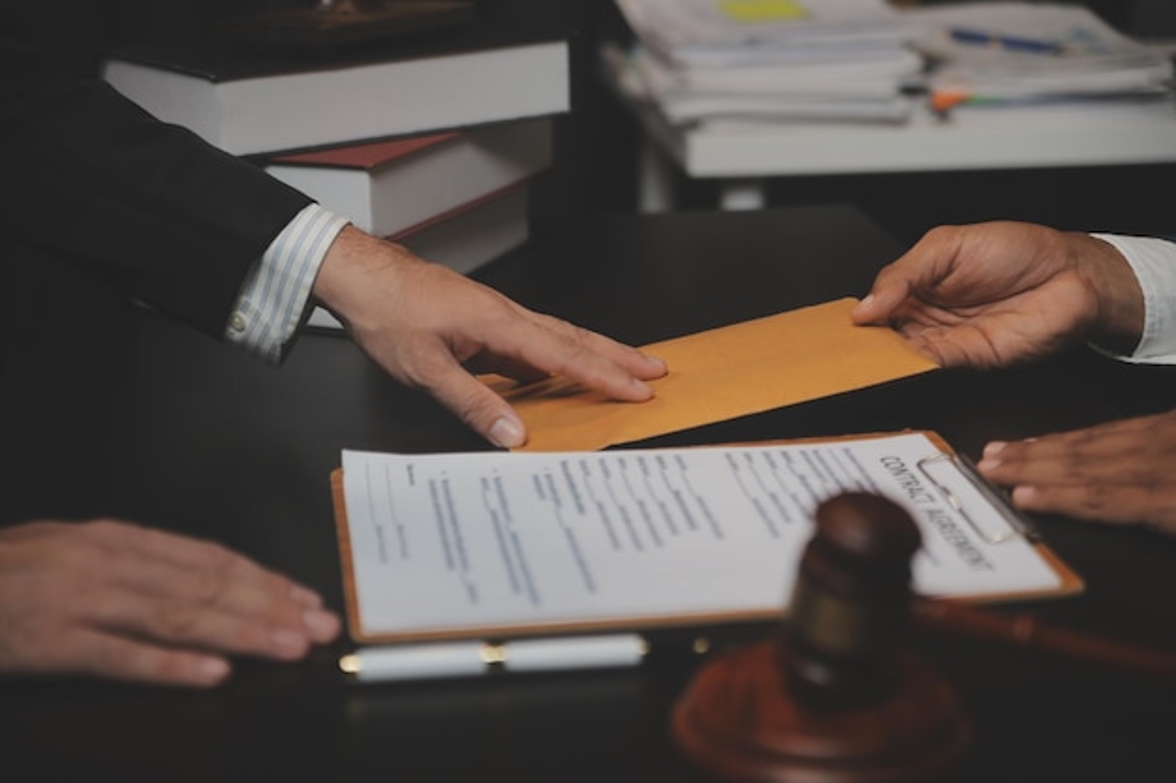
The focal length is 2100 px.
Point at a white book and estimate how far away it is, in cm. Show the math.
Location: (340, 92)
Edges: (123, 92), (566, 89)
Apparent span = sqrt((566 - 123)^2 + (92 - 89)^2) = 443 px
Physical span: about 25.4 cm
Depth = focal length * physical span / apparent span = 2100 * 25.4 / 443 = 120.4 cm
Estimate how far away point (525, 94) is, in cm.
127.9
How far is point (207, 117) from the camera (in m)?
1.161
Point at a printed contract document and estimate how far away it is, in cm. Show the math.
Location: (647, 534)
Edges: (342, 551), (1013, 517)
Apparent span = sqrt((1013 - 342)^2 + (551 - 517)^2) = 672 px
Physical span: about 27.9 cm
Depth = focal length * physical span / apparent span = 2100 * 27.9 / 672 = 87.2 cm
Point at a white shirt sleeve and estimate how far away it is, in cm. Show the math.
Location: (282, 284)
Edges: (247, 350), (324, 209)
Apparent span = sqrt((324 - 247)^2 + (350 - 209)^2) = 161 px
Physical span: about 8.2 cm
Depth = focal length * physical span / apparent span = 2100 * 8.2 / 161 = 107.0 cm
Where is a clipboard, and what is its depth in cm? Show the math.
Location: (928, 470)
Edges: (348, 599), (1024, 521)
Apparent span = sqrt((1024 - 348)^2 + (599 - 521)^2) = 680 px
Physical span: about 28.3 cm
Depth = focal length * physical span / apparent span = 2100 * 28.3 / 680 = 87.4 cm
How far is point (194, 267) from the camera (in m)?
1.071
